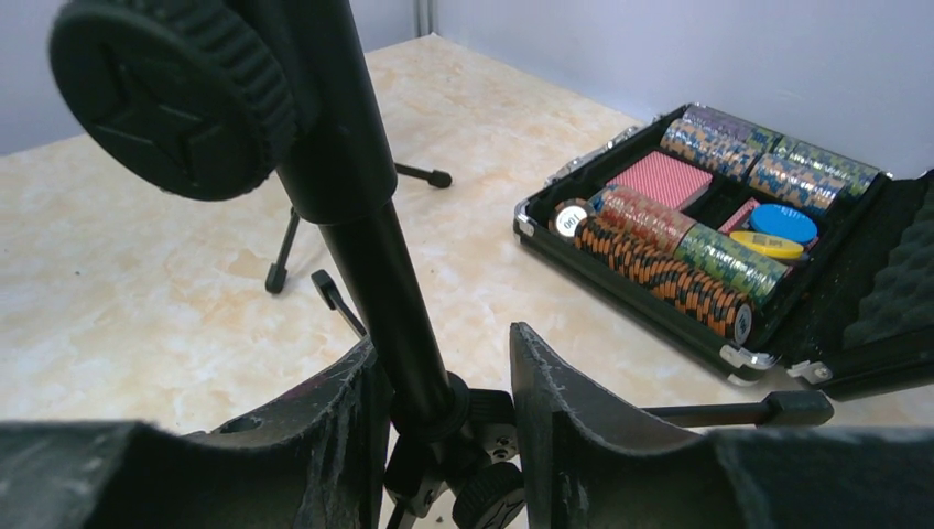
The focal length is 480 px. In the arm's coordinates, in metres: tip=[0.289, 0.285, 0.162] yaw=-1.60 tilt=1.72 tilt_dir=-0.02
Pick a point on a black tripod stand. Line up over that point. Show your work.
Black tripod stand: at (438, 179)
Spot straight below the gripper: (451, 523)
Offset right in the picture ≈ -0.020 m
Offset up in the picture ≈ 0.300 m
Picture right, in the arm's axes = (cos(yaw), sin(yaw)) = (cos(-1.60), sin(-1.60)) = (-0.029, -1.000)
Picture up, in the arm's axes = (-sin(yaw), cos(yaw)) = (1.000, -0.029)
Move = offset right * picture right + offset up * picture up = -0.020 * (-0.029, -1.000) + 0.300 * (1.000, -0.029) = (0.301, 0.011) m
Goal = tip + move = (0.289, 0.285) + (0.301, 0.011) = (0.590, 0.296) m
Length of the move = sqrt(0.301^2 + 0.011^2) = 0.301 m
Lined up to begin with (within 0.02 m)? 0.301 >= 0.02, so no
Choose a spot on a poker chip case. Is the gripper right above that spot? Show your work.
Poker chip case: at (842, 331)
Spot straight below the gripper: (451, 523)
Offset right in the picture ≈ 0.236 m
Offset up in the picture ≈ 0.093 m
Picture right, in the arm's axes = (cos(yaw), sin(yaw)) = (cos(-1.60), sin(-1.60)) = (-0.029, -1.000)
Picture up, in the arm's axes = (-sin(yaw), cos(yaw)) = (1.000, -0.029)
Move = offset right * picture right + offset up * picture up = 0.236 * (-0.029, -1.000) + 0.093 * (1.000, -0.029) = (0.086, -0.239) m
Goal = tip + move = (0.289, 0.285) + (0.086, -0.239) = (0.375, 0.046) m
Length of the move = sqrt(0.086^2 + (-0.239)^2) = 0.254 m
Lined up (within 0.02 m)? 0.254 >= 0.02, so no
